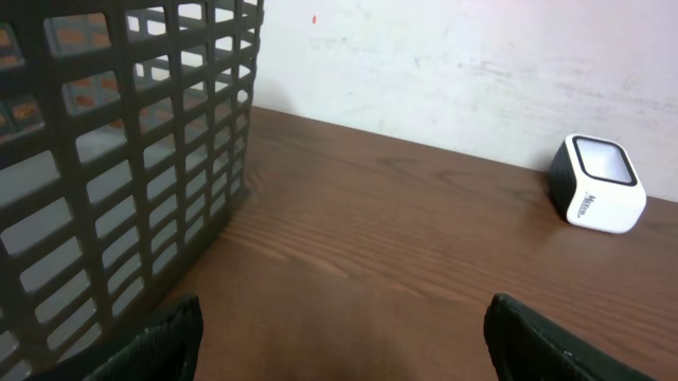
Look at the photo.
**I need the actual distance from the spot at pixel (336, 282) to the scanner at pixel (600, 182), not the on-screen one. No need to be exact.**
37 cm.

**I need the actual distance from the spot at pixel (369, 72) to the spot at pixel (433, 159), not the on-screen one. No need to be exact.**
18 cm.

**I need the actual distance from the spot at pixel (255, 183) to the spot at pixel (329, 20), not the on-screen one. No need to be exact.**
30 cm.

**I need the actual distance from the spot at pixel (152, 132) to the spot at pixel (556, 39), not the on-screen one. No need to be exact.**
54 cm.

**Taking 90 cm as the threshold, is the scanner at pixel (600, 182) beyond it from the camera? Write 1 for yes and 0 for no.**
0

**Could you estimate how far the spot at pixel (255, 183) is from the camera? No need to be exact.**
43 cm.

